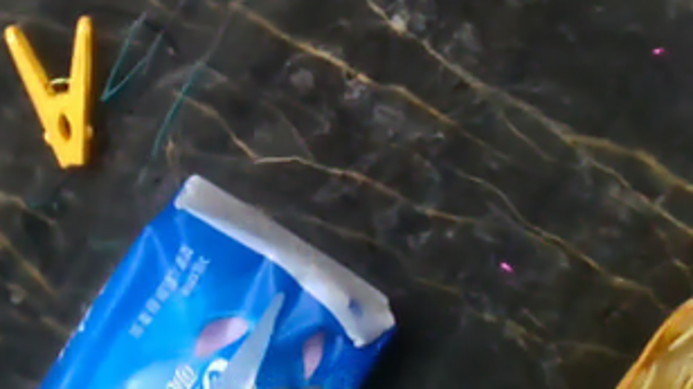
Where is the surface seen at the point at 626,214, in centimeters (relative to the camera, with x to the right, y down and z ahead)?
(11.2, 0.8, 41.2)

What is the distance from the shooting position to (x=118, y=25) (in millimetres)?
378

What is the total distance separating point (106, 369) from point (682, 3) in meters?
0.257

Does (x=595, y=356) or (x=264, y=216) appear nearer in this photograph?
(x=264, y=216)

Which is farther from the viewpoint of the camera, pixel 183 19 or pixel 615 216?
pixel 615 216

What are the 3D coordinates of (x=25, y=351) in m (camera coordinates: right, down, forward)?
(-0.128, 0.062, 0.406)

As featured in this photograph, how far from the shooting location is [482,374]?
0.423 metres

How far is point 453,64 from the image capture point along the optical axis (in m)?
0.392

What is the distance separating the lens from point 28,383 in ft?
1.344

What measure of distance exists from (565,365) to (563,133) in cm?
9.6

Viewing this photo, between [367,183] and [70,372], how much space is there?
13.2cm

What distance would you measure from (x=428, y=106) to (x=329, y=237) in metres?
0.065

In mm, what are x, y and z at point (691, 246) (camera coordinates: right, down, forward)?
(139, 20, 417)

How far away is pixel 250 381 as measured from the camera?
35.7cm

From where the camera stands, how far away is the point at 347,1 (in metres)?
0.383

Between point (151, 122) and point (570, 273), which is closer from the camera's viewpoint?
point (151, 122)

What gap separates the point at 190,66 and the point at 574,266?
17.3cm

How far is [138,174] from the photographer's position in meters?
0.393

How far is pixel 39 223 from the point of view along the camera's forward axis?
39.5 centimetres

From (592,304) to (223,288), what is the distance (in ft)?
0.508

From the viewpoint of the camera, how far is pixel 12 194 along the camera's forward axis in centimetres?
39.1
